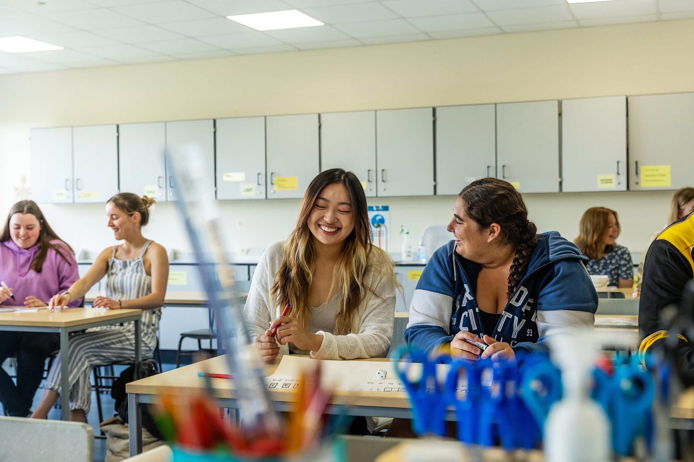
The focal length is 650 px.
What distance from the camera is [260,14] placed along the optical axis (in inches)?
210

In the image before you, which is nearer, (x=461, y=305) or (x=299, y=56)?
(x=461, y=305)

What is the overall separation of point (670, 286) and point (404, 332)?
2.77 feet

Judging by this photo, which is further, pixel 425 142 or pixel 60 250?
pixel 425 142

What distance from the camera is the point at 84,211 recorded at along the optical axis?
7.16 meters

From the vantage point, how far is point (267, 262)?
235cm

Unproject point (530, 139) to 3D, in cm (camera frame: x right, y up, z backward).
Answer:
(159, 79, -562)

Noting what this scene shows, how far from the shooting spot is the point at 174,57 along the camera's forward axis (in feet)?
21.9

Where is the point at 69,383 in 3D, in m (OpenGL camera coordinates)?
(-1.42, -0.78, -3.37)

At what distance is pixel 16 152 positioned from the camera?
7.39 metres

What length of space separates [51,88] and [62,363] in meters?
4.95

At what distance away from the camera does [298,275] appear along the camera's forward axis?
2322mm

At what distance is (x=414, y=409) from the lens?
2.54ft

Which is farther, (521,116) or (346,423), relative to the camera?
(521,116)

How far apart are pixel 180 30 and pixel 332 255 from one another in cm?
404

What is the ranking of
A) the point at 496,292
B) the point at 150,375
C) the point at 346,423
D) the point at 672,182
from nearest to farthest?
the point at 346,423
the point at 496,292
the point at 150,375
the point at 672,182

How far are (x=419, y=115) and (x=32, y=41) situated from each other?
12.0ft

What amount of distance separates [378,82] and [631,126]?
231 centimetres

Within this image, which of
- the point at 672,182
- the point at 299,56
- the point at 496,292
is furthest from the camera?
the point at 299,56

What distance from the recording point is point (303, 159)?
6196 millimetres

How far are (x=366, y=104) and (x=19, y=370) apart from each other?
3.86m

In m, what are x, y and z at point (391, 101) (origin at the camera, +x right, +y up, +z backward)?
(0.43, 1.24, -6.25)

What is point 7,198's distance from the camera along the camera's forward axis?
743cm
